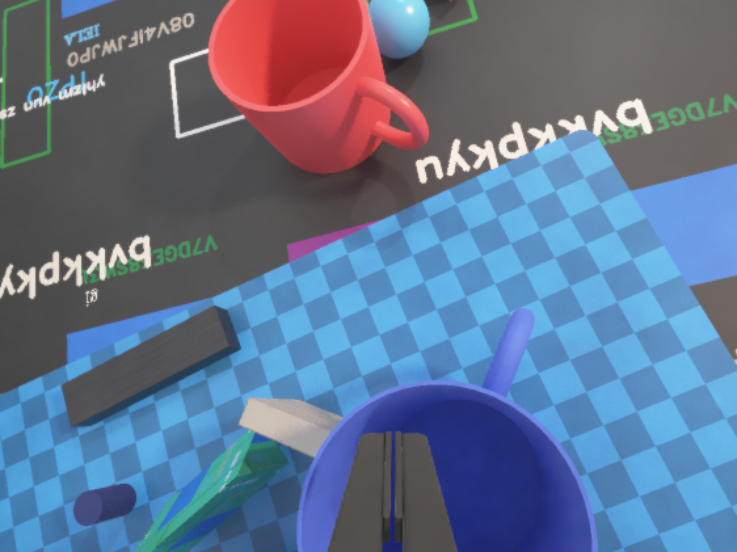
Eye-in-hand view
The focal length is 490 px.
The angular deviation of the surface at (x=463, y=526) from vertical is 90 deg.
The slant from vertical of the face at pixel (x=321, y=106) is 0 deg.
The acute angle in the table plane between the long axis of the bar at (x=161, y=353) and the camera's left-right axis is 24 deg.
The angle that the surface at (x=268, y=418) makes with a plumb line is 90 deg.
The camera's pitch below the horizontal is 69 deg.
